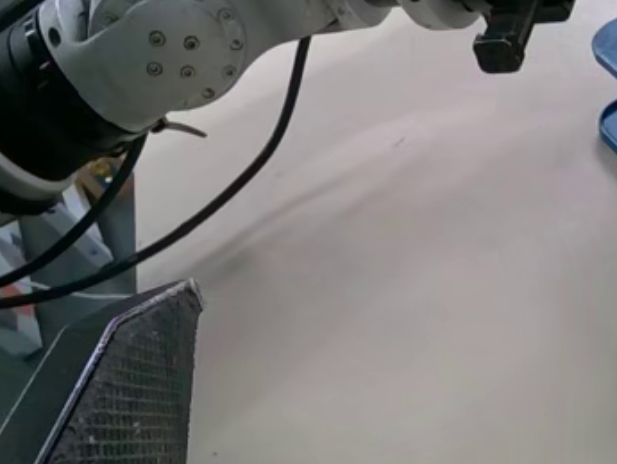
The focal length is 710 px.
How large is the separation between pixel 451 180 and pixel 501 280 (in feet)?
0.206

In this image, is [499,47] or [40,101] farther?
[40,101]

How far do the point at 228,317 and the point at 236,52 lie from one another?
4.29 inches

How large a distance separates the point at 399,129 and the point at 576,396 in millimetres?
166

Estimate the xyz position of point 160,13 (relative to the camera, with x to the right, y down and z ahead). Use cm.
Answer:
(-4.7, -7.0, 23.3)

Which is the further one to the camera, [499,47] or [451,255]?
[451,255]

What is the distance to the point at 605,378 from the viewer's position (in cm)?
22.2

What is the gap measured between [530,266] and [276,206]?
0.126 meters

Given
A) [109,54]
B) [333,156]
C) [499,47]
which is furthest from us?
[333,156]

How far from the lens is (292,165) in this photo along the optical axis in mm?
353

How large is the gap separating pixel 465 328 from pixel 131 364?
0.189 metres

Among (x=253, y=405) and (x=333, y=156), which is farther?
(x=333, y=156)

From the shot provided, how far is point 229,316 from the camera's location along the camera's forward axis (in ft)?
0.970

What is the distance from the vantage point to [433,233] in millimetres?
290

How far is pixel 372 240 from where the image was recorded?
29.9 centimetres

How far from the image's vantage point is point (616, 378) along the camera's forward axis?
0.723ft

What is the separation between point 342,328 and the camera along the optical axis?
0.891 feet

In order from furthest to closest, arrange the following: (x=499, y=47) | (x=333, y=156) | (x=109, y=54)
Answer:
(x=333, y=156) → (x=109, y=54) → (x=499, y=47)

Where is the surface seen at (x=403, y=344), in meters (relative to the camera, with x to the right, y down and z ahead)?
(0.035, 0.041, 0.257)

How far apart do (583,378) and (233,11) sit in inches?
6.56

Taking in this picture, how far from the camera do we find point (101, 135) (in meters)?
0.276

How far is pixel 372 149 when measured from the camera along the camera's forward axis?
341mm

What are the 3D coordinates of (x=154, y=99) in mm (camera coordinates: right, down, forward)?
(-54, -47, 259)
